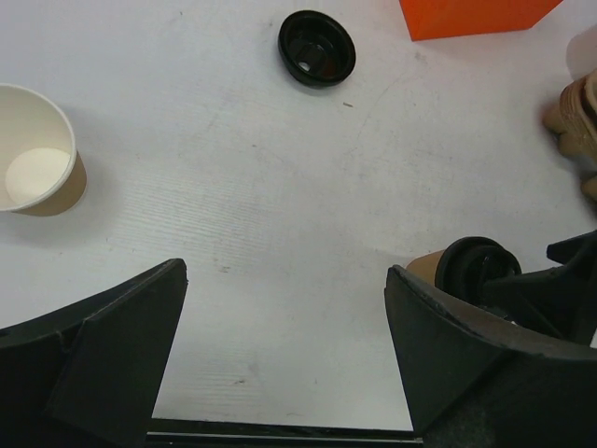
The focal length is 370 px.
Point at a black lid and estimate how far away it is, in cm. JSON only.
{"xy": [318, 53], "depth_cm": 41.1}
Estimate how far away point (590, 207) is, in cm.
50.8
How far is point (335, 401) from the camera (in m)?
0.37
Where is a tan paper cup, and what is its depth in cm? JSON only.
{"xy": [42, 170], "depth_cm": 32.0}
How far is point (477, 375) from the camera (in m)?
0.07
